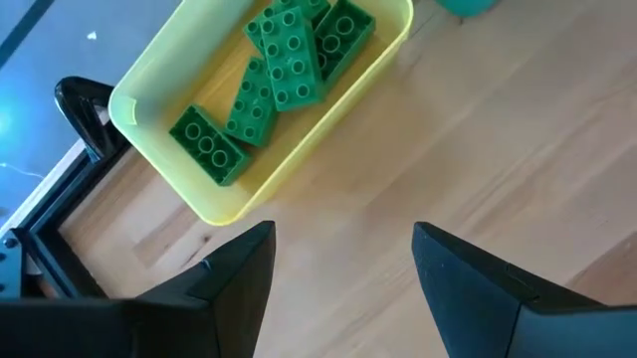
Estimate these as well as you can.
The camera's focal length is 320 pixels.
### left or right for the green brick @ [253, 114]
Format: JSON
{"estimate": "left"}

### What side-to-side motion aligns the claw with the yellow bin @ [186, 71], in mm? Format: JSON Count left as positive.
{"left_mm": 117}

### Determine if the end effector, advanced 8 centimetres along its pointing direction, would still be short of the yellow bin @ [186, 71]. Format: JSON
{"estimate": true}

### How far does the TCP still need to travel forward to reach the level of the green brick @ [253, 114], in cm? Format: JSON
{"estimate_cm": 14.9}

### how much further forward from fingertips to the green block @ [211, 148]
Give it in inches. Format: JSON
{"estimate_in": 6.0}

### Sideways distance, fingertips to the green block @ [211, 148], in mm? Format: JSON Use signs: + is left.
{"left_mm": 98}

